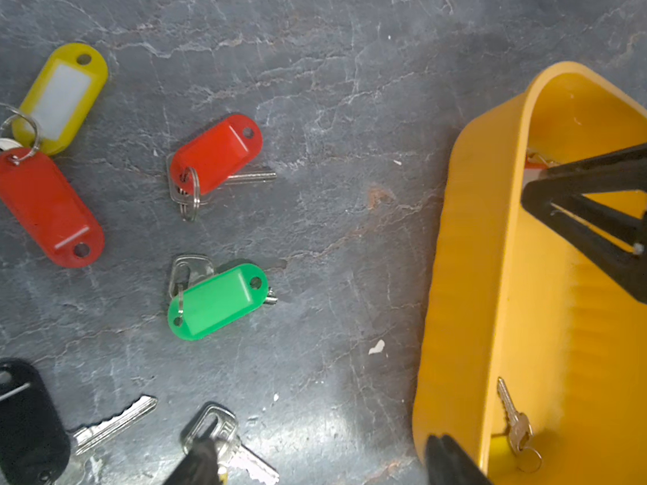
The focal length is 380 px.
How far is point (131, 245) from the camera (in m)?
0.170
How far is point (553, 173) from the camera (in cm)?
23.3
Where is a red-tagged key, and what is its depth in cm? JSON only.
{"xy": [31, 185], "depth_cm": 14.7}
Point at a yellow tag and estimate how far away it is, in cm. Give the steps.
Location: (61, 96)
Edges: (41, 132), (91, 46)
Apparent span = sqrt((91 - 41)^2 + (132 - 46)^2) = 99 px
True span: about 4.0 cm
Depth = focal length * true span / apparent span = 380 * 4.0 / 99 = 15.4 cm
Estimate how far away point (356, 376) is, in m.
0.218
